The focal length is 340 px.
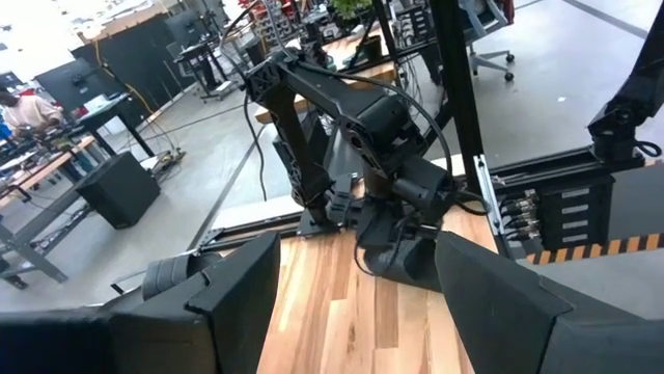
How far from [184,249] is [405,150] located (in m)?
2.655

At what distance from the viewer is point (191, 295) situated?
0.212ft

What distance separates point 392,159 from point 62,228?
154.43 inches

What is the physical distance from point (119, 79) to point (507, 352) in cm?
508.8

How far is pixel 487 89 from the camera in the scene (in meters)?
2.872

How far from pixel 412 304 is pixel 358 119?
0.348 m

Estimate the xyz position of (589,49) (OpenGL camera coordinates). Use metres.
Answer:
(2.128, 1.168, -2.764)

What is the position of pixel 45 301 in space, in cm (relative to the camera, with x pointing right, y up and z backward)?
(-248.8, -96.3, -286.2)

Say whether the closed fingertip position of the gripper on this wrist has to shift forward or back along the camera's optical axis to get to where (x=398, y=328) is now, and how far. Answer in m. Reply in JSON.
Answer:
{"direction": "forward", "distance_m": 0.449}

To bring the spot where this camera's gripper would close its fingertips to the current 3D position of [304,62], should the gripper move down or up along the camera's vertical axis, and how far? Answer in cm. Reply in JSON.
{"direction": "up", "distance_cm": 21.9}

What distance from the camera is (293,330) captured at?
2.086 feet

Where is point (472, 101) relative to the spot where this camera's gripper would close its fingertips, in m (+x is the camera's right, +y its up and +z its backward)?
(0.230, 0.172, -0.470)

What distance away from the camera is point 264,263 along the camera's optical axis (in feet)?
0.281

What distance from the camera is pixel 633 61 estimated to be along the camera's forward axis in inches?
95.36

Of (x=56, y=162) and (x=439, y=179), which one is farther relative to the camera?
(x=56, y=162)

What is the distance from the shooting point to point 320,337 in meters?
0.603

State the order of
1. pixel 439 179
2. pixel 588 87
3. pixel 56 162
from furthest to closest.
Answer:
pixel 56 162
pixel 588 87
pixel 439 179

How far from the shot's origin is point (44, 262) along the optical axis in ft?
9.625

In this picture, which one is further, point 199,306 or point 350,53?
point 350,53

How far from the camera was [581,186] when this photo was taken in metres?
0.651

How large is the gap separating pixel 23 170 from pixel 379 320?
3788mm

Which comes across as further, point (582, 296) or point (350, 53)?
point (350, 53)

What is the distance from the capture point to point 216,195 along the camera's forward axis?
3.225 metres

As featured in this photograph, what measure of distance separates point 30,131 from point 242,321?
4.425 m

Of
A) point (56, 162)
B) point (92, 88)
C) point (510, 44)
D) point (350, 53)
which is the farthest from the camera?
point (92, 88)

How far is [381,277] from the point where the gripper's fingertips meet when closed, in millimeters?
571

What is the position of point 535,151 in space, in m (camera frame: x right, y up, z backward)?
(1.243, 0.238, -2.054)
